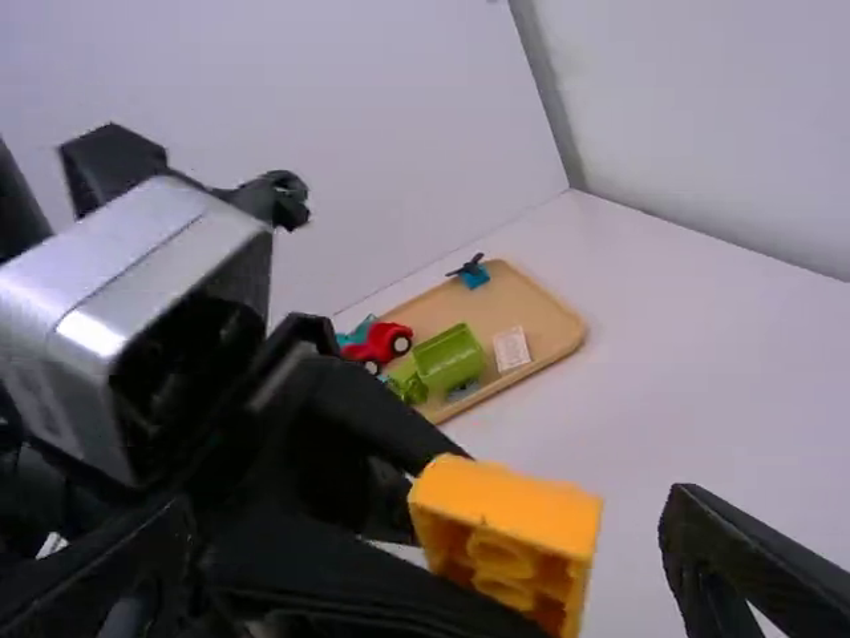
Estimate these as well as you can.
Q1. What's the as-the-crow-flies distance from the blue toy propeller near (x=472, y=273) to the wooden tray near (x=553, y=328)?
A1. 18.5 cm

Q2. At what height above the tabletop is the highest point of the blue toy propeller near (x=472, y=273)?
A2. 2.8 cm

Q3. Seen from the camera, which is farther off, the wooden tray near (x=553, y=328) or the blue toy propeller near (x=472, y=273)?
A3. the blue toy propeller

